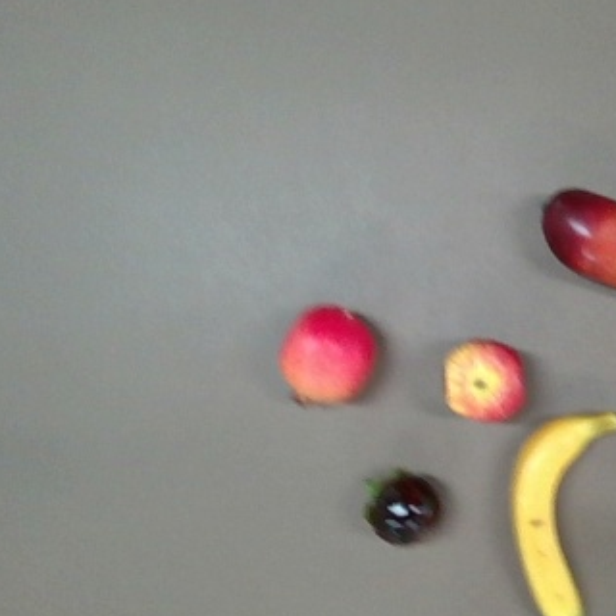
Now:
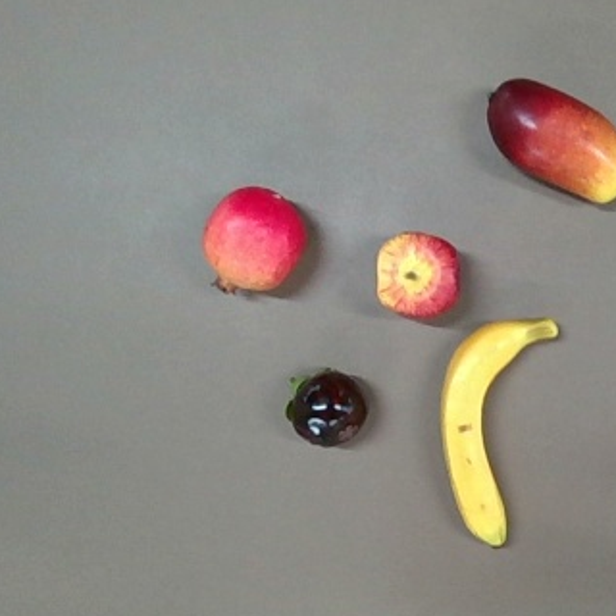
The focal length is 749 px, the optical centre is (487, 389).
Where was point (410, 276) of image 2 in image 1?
[479, 384]
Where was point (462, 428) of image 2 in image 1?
[534, 522]
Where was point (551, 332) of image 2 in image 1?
[615, 425]
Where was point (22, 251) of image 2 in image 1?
[109, 374]
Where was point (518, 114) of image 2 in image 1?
[573, 223]
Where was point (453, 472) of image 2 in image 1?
[528, 567]
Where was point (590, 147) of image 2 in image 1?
out of view
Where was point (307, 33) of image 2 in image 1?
[365, 155]
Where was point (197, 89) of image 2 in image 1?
[265, 214]
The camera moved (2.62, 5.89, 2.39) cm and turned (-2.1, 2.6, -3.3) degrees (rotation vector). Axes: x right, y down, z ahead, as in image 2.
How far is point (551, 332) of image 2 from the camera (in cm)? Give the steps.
Same point in image 1: (615, 425)
Lens distortion: small
Corrected for the turn = (615, 425) rotated by (2.1, -2.6, 3.3) degrees = (579, 404)
Disparity in y = 404 - 332 = 72 px
Pixels from centre = 404 - 389 = 15 px
Depth = (focal length * move down - pixels from centre * move ahead) / disparity = (749 * 5.89 - 15 * 2.39) / 72 = (4411.61 - 35.85) / 72 = 4375.76 / 72 = 60.8 cm
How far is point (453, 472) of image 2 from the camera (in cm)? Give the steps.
Same point in image 1: (528, 567)
Lens distortion: small
Corrected for the turn = (528, 567) rotated by (2.1, -2.6, 3.3) degrees = (484, 539)
Disparity in y = 539 - 472 = 67 px
Pixels from centre = 539 - 389 = 150 px
Depth = (focal length * move down - pixels from centre * move ahead) / disparity = (749 * 5.89 - 150 * 2.39) / 67 = (4411.61 - 358.5) / 67 = 4053.11 / 67 = 60.5 cm
